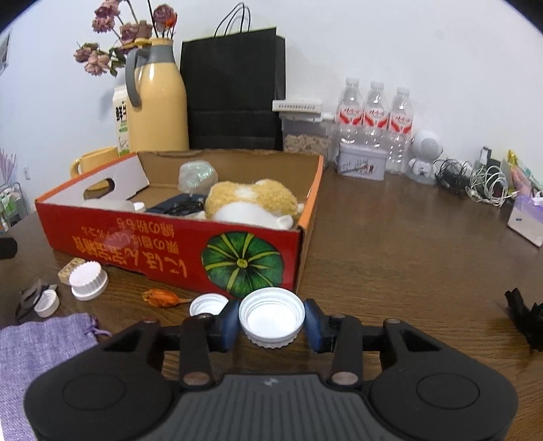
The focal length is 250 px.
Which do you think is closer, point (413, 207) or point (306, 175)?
point (306, 175)

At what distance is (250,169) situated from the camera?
0.37m

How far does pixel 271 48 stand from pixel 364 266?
18.77 inches

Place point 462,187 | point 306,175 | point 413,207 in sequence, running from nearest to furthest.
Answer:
point 306,175 → point 413,207 → point 462,187

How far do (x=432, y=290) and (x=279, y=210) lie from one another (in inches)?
6.86

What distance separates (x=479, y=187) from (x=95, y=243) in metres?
0.76

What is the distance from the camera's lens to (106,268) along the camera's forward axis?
0.22 m

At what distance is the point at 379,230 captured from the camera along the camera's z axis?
30.5 centimetres

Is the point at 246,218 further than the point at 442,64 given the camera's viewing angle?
No

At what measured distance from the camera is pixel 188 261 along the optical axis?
7.13 inches

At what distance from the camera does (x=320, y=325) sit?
100 mm

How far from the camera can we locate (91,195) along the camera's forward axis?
30.0 centimetres

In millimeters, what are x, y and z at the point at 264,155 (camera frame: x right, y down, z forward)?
(-11, -130, 350)

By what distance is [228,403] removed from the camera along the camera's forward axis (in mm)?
47

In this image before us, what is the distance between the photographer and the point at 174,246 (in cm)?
17.5

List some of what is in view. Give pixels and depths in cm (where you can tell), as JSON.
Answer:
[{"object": "purple cloth pouch", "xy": [37, 356]}, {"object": "red cardboard box", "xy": [163, 251], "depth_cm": 18.2}, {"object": "yellow plush toy", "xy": [251, 200], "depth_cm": 23.4}, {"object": "orange dried fruit", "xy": [160, 298], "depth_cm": 18.1}, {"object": "smaller cap", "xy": [48, 304]}, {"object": "white bottle cap", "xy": [272, 315], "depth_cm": 13.6}]

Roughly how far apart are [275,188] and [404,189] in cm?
34.1

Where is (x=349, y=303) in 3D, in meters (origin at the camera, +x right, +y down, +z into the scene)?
(0.064, 0.048, 0.197)
